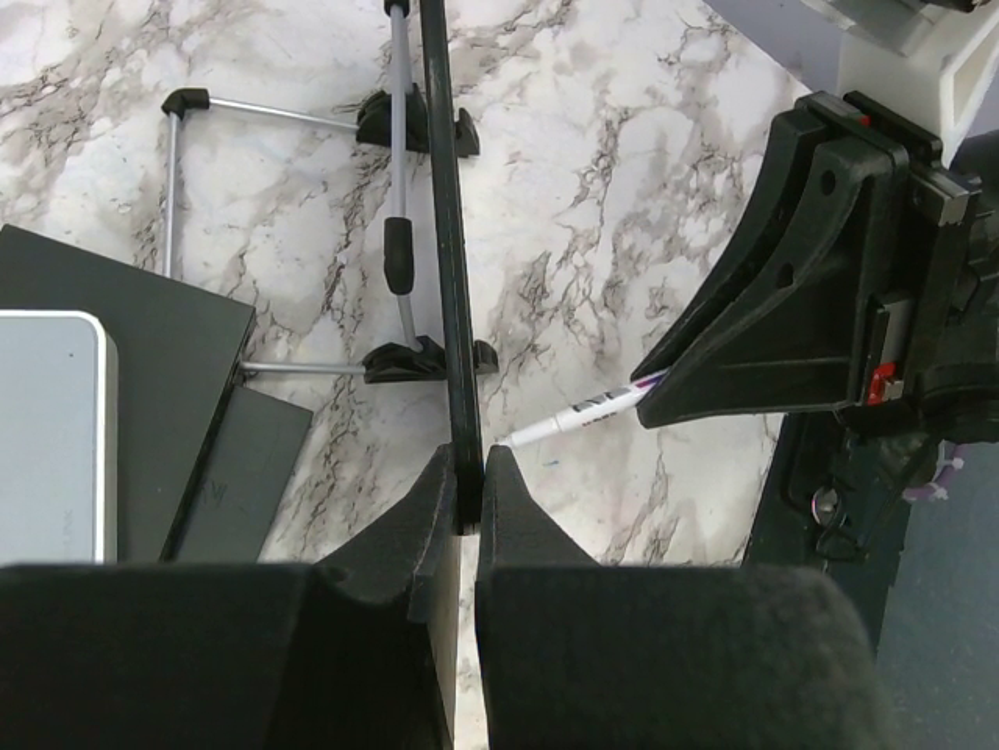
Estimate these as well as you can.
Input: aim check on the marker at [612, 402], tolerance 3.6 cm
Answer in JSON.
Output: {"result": false}
